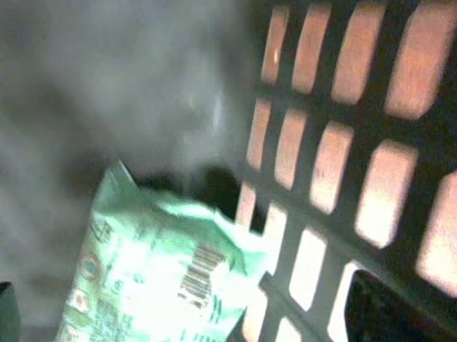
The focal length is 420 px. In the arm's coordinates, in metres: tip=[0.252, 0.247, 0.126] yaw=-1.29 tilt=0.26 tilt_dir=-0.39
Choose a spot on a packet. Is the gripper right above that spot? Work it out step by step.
Packet: pixel (173, 262)
Spot straight below the gripper: (134, 171)
Gap right in the image: about 0.013 m
Gap up in the image: about -0.028 m
Image right, in the arm's axes = (cos(yaw), sin(yaw)) = (cos(-1.29), sin(-1.29)) = (0.277, -0.961)
Image up, in the arm's axes = (-sin(yaw), cos(yaw)) = (0.961, 0.277)
Move = gap right * image right + gap up * image up = 0.013 * (0.277, -0.961) + (-0.028) * (0.961, 0.277) = (-0.023, -0.020) m
New position = tip + move = (0.252, 0.247) + (-0.023, -0.020) = (0.229, 0.227) m
Distance to move = sqrt((-0.023)^2 + (-0.020)^2) = 0.030 m
Lined up (within 0.02 m)? 0.030 >= 0.02, so no
